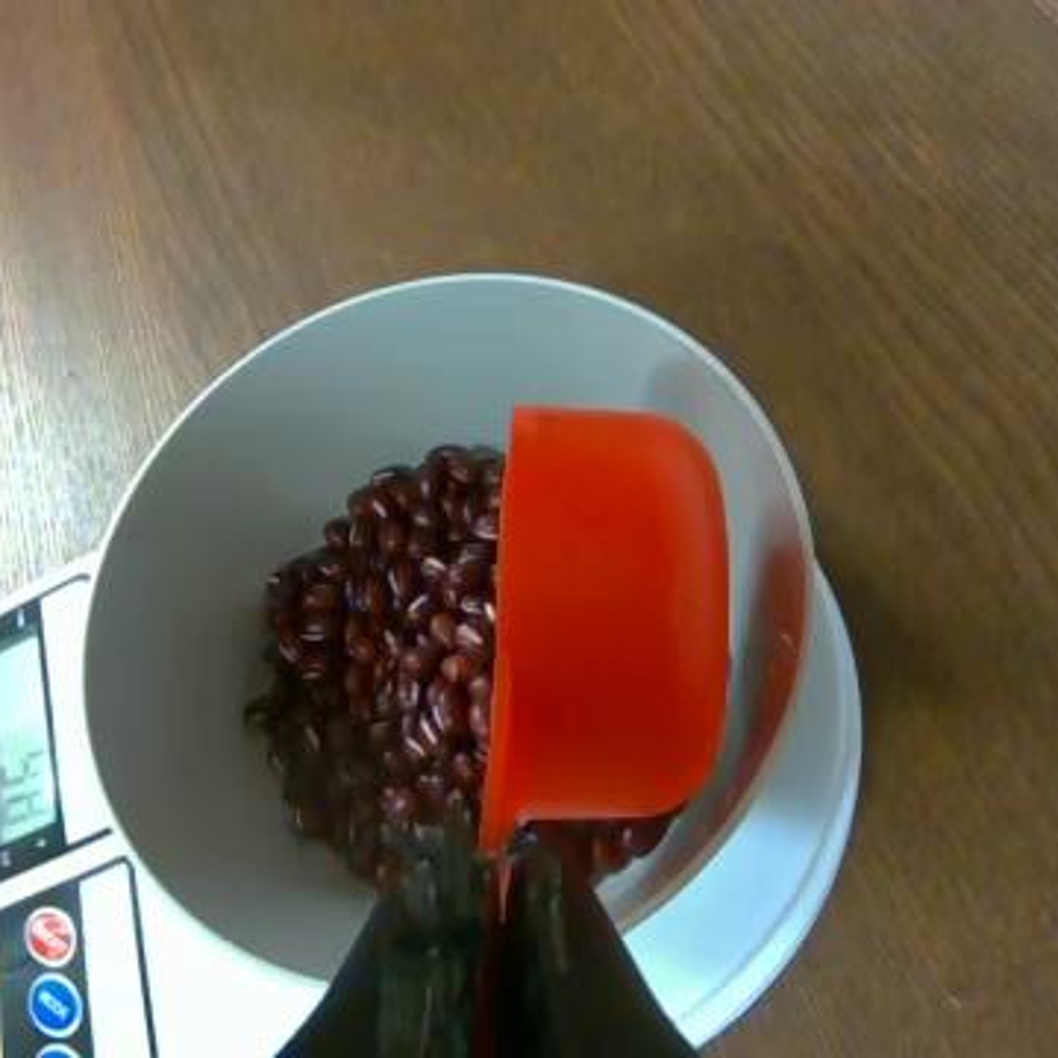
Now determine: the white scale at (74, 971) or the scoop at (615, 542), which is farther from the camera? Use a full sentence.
Of the white scale at (74, 971) and the scoop at (615, 542), the more remote from the camera is the white scale.

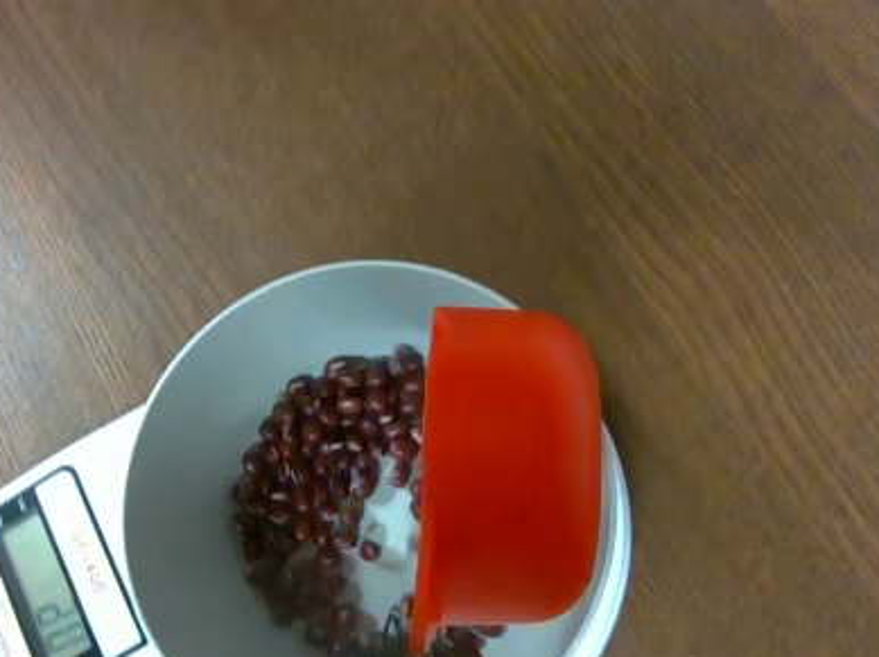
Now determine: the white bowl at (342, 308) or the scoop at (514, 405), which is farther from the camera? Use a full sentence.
Of the white bowl at (342, 308) and the scoop at (514, 405), the more remote from the camera is the white bowl.

